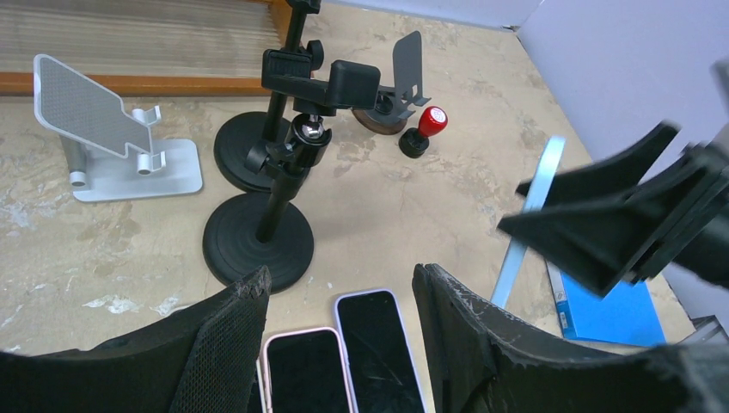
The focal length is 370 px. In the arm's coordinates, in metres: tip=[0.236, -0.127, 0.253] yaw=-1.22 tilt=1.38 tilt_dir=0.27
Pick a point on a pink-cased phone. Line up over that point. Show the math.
Pink-cased phone: at (320, 329)
Going straight down, the gripper lands at: (260, 361)
Error right in the picture ≈ 0.052 m
Error up in the picture ≈ 0.032 m
Picture right, in the arm's axes = (cos(yaw), sin(yaw)) = (cos(-1.22), sin(-1.22)) = (0.344, -0.939)
Picture up, in the arm's axes = (-sin(yaw), cos(yaw)) = (0.939, 0.344)
Move = error right × picture right + error up × picture up = 0.052 × (0.344, -0.939) + 0.032 × (0.939, 0.344) = (0.048, -0.038) m
Target = tip + move = (0.236, -0.127) + (0.048, -0.038) = (0.284, -0.165) m
Distance to move = √(0.048² + (-0.038)²) = 0.061 m
Lined up already (within 0.02 m)? 0.061 ≥ 0.02, so no
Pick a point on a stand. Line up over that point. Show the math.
Stand: at (79, 107)
Going straight down, the gripper lands at: (260, 361)
Error right in the picture ≈ -0.172 m
Error up in the picture ≈ 0.151 m
Picture right, in the arm's axes = (cos(yaw), sin(yaw)) = (cos(-1.22), sin(-1.22)) = (0.344, -0.939)
Picture up, in the arm's axes = (-sin(yaw), cos(yaw)) = (0.939, 0.344)
Move = error right × picture right + error up × picture up = -0.172 × (0.344, -0.939) + 0.151 × (0.939, 0.344) = (0.083, 0.213) m
Target = tip + move = (0.236, -0.127) + (0.083, 0.213) = (0.319, 0.086) m
Distance to move = √(0.083² + 0.213²) = 0.229 m
Lined up already (within 0.02 m)? 0.229 ≥ 0.02, so no
